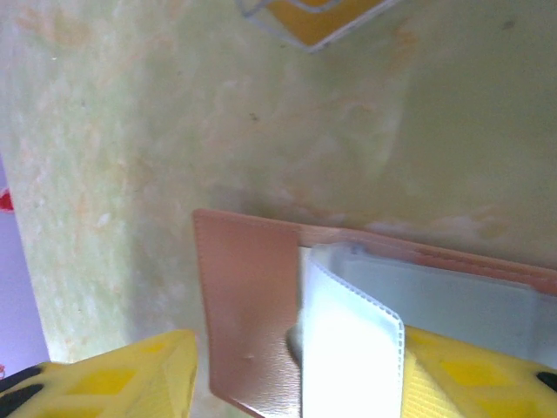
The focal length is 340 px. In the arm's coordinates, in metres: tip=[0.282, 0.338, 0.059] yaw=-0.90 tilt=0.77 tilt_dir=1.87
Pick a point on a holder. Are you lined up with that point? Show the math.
Holder: at (249, 296)
Going straight down, the gripper lands at: (329, 315)
Gap right in the picture ≈ -0.051 m
Gap up in the picture ≈ -0.012 m (measured parallel to the ground, though from here the point appears above the landing spot)
Picture right, in the arm's axes = (cos(yaw), sin(yaw)) = (cos(-0.90), sin(-0.90)) = (0.622, -0.783)
Picture up, in the arm's axes = (-sin(yaw), cos(yaw)) = (0.783, 0.622)
Move = gap right × picture right + gap up × picture up = -0.051 × (0.622, -0.783) + (-0.012) × (0.783, 0.622) = (-0.041, 0.032) m
Target = tip + move = (0.282, 0.338) + (-0.041, 0.032) = (0.241, 0.370) m
Distance to move = √((-0.041)² + 0.032²) = 0.052 m
Lined up (within 0.02 m)? 0.052 ≥ 0.02, so no
